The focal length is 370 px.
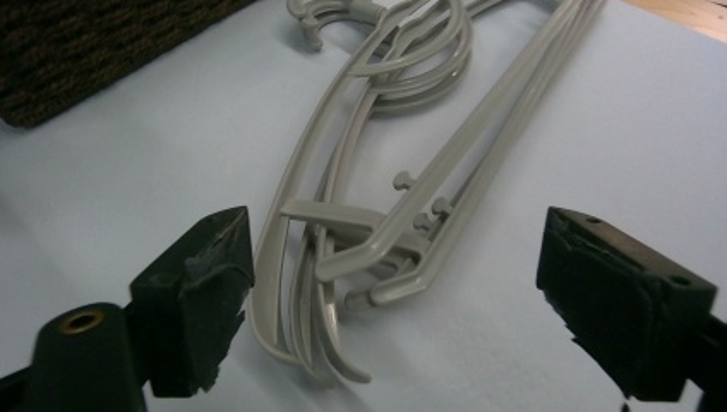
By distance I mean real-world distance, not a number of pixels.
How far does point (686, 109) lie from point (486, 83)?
0.461ft

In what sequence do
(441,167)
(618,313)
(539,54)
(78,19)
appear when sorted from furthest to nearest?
1. (539,54)
2. (78,19)
3. (441,167)
4. (618,313)

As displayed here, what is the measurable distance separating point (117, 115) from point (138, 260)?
114 millimetres

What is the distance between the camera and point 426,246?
18.3cm

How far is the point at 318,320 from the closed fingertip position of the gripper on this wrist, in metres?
0.077

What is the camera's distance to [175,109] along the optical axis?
10.17 inches

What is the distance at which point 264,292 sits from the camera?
0.173 meters

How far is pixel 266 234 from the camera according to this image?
0.180m

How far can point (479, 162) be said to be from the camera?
0.238m

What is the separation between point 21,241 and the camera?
0.682 ft

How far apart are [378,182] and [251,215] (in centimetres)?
7.8

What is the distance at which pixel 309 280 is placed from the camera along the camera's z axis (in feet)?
0.605

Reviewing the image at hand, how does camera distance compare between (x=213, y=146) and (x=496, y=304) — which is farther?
(x=213, y=146)

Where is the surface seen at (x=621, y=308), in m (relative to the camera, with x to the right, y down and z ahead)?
(0.049, 0.019, 0.070)

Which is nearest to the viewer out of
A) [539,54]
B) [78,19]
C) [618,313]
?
[618,313]

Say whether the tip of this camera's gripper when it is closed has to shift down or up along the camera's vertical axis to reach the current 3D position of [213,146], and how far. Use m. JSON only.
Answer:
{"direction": "up", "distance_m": 0.045}

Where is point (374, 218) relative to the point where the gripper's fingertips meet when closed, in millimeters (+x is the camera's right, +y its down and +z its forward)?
(-4, -1, 55)

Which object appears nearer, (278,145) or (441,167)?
(441,167)

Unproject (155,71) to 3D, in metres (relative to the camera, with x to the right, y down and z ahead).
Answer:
(-0.155, -0.100, 0.276)

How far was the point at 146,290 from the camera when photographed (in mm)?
64

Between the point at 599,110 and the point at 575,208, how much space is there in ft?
0.291

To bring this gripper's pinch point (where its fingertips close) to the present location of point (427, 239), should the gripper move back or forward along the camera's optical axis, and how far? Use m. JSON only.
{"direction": "forward", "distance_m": 0.074}

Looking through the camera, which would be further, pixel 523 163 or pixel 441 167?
pixel 523 163

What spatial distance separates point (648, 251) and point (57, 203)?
0.919 feet

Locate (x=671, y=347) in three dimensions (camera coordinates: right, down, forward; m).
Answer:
(0.053, 0.025, 0.064)

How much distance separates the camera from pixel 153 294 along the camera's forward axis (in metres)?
0.064

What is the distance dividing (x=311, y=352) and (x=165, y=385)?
11.4cm
